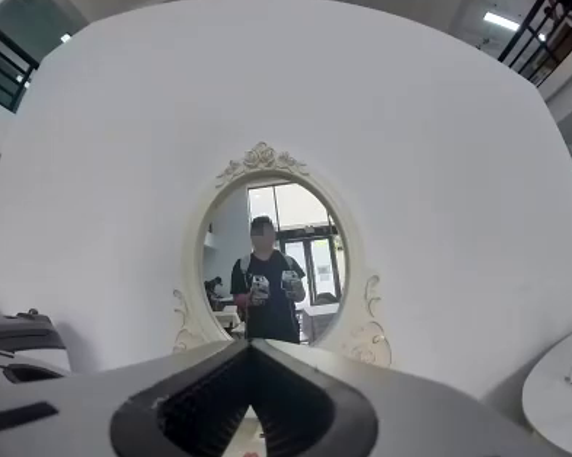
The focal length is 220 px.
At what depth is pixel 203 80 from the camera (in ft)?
2.609

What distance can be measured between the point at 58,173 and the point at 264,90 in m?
1.080

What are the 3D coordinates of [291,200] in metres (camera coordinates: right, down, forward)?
(0.019, -0.089, 0.690)

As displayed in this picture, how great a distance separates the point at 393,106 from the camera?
754mm

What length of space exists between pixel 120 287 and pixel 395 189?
978 mm

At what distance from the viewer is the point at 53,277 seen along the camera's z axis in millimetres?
629

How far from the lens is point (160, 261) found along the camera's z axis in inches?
25.11

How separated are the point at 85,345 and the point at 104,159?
2.577 ft

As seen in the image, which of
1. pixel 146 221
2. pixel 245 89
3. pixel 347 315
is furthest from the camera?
pixel 245 89

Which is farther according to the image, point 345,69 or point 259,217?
point 345,69

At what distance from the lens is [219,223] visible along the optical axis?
2.234ft

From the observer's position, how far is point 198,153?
0.714m

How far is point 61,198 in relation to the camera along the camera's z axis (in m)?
0.708

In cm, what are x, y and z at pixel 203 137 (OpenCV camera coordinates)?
(-29.2, -33.4, 72.7)

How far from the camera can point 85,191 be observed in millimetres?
706

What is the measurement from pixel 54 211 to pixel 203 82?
92.5 cm

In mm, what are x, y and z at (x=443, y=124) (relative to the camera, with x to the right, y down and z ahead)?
(616, -395, 740)

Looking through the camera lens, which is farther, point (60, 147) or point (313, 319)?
point (60, 147)

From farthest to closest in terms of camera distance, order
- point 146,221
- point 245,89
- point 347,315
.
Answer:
point 245,89
point 146,221
point 347,315

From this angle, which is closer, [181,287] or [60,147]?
[181,287]

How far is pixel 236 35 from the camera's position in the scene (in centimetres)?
86.8

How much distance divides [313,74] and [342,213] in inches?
22.89

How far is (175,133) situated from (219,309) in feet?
2.183
